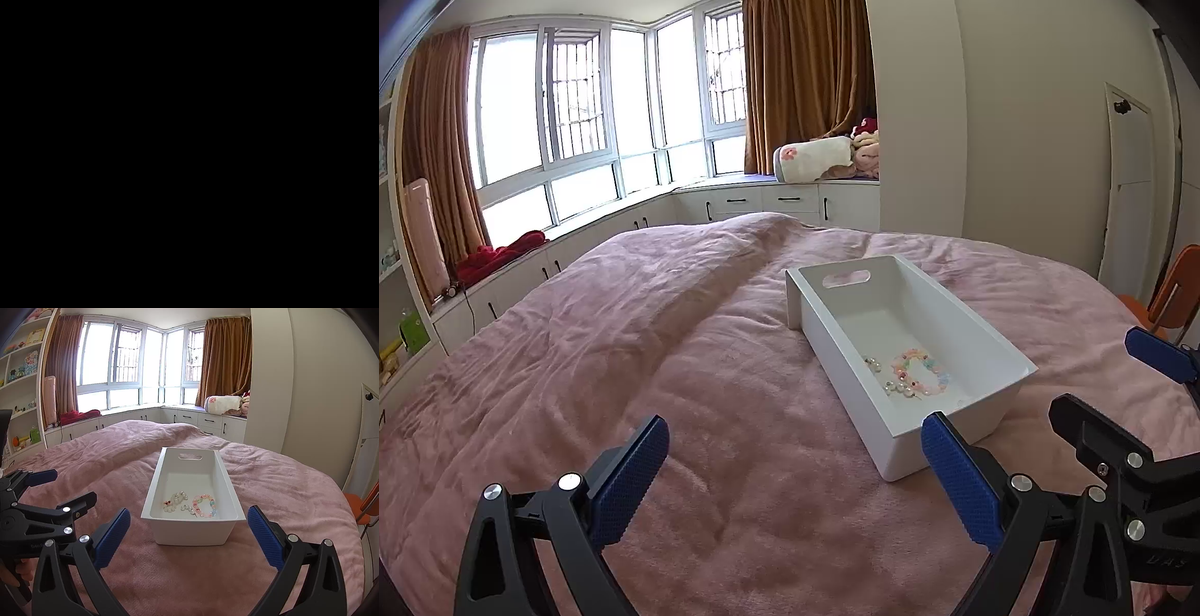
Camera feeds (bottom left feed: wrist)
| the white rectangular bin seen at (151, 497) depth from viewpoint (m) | 0.271 |
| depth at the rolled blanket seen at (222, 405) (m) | 1.584 |
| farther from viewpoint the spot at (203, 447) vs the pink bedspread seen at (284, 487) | spot at (203, 447) |
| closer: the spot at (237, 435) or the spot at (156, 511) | spot at (156, 511) |
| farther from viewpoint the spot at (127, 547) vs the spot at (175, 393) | spot at (175, 393) |
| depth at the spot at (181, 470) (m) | 0.514 |
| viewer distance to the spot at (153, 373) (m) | 2.502 |
